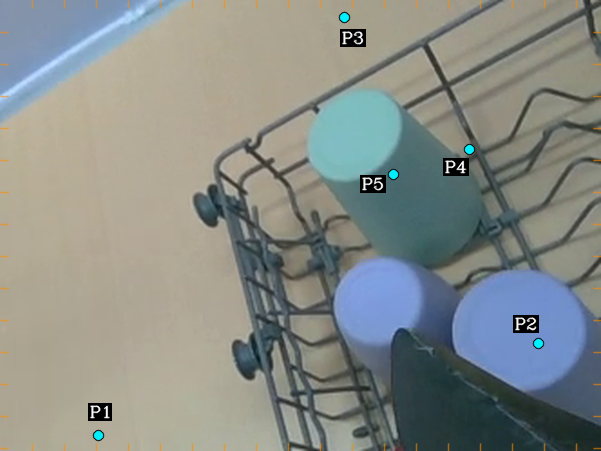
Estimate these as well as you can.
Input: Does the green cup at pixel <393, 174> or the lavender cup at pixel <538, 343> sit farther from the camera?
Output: the green cup
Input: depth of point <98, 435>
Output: around 597 millimeters
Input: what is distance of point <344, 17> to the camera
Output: around 641 millimeters
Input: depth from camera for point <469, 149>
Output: around 546 millimeters
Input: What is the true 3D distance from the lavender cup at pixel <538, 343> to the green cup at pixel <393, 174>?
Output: around 129 millimeters
